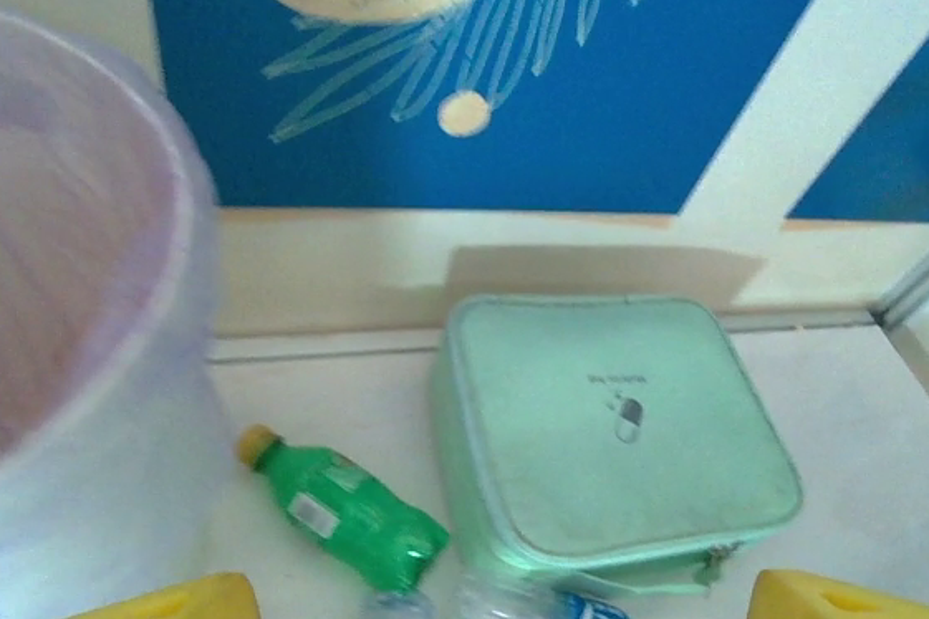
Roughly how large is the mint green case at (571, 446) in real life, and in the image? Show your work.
Actual span ≈ 27.1 cm
Edges: (438, 446), (782, 446)
Apparent span = 782 − 438 = 344 px
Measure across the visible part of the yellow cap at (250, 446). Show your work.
Actual span ≈ 2.9 cm
Edges: (239, 460), (268, 427)
Apparent span = √((268 − 239)² + (460 − 427)²) = 44 px
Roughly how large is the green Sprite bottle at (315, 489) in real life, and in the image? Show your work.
Actual span ≈ 15.8 cm
Edges: (242, 437), (425, 568)
Apparent span = √((425 − 242)² + (568 − 437)²) = 225 px
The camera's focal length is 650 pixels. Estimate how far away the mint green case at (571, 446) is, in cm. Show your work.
Distance from the camera = focal length × actual span ÷ apparent span = 650 × 27.1 ÷ 344 = 51.2 cm
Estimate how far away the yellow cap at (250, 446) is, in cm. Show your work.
Distance from the camera = focal length × actual span ÷ apparent span = 650 × 2.9 ÷ 44 = 42.8 cm
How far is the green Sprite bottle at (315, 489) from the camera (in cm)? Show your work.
Distance from the camera = focal length × actual span ÷ apparent span = 650 × 15.8 ÷ 225 = 45.6 cm
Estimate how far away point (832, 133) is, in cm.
55.6
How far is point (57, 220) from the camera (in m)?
0.328
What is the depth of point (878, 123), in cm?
56.1
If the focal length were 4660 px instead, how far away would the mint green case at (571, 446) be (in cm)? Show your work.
Distance from the camera = focal length × actual span ÷ apparent span = 4660 × 27.1 ÷ 344 = 367.1 cm
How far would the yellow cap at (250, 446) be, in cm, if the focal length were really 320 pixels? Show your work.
Distance from the camera = focal length × actual span ÷ apparent span = 320 × 2.9 ÷ 44 = 21.1 cm
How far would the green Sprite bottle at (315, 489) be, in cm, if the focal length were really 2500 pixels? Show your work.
Distance from the camera = focal length × actual span ÷ apparent span = 2500 × 15.8 ÷ 225 = 175.6 cm
